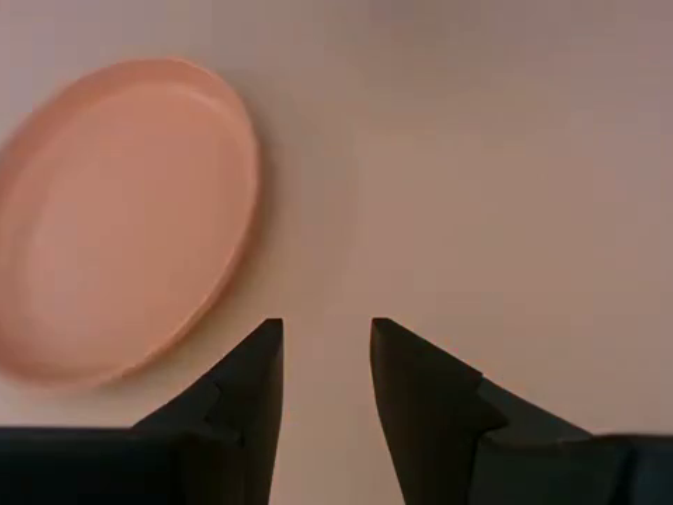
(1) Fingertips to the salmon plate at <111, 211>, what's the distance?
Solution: about 0.188m
